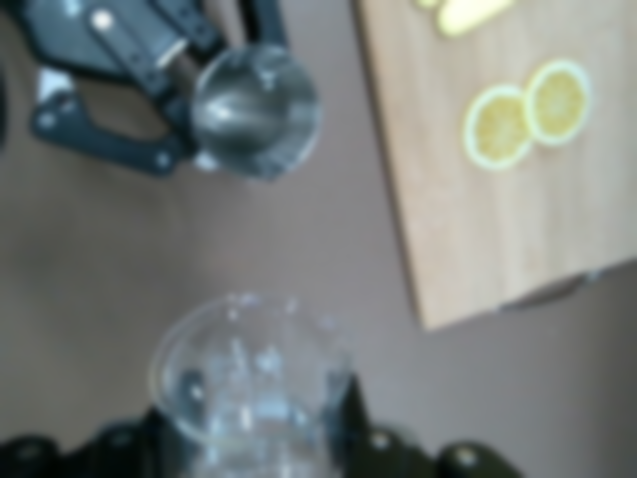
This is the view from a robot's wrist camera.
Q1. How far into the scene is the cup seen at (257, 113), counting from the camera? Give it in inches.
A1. Relative to the camera, the cup seen at (257, 113) sits at a depth of 7.3 in.

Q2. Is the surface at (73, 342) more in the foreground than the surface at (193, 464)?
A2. Nope.

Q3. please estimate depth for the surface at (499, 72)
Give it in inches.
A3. From where the picture was taken, the surface at (499, 72) is about 13.0 in away.

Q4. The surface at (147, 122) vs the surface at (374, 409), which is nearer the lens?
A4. Of the surface at (147, 122) and the surface at (374, 409), the camera is closer to the surface at (147, 122).

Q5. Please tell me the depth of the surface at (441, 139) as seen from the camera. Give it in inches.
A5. The surface at (441, 139) appears at a camera distance of 13.3 in.

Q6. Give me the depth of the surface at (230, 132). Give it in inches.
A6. The surface at (230, 132) has a depth from the camera of 7.2 in.

